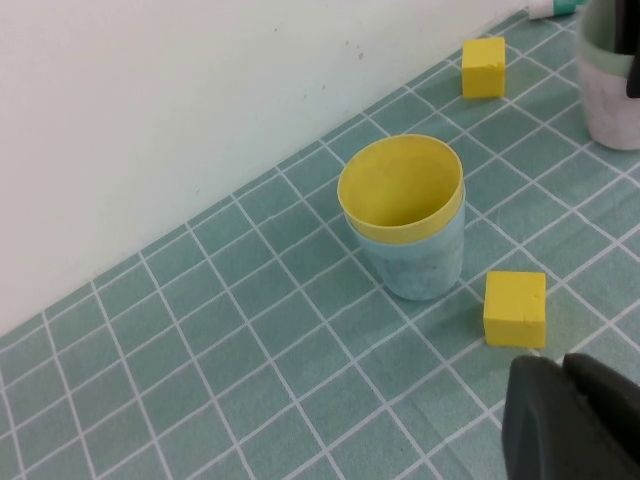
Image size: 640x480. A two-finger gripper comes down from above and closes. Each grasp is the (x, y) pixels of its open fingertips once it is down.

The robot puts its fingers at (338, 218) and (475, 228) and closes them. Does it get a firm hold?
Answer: Yes

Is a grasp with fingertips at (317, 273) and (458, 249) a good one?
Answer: No

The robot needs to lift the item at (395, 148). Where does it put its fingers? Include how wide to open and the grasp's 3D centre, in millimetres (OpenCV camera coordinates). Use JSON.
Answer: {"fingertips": [[336, 225], [475, 188]], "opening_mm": 90, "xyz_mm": [53, -25, 387]}

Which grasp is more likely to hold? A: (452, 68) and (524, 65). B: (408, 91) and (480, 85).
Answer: A

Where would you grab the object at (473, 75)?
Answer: [[453, 82], [519, 75]]

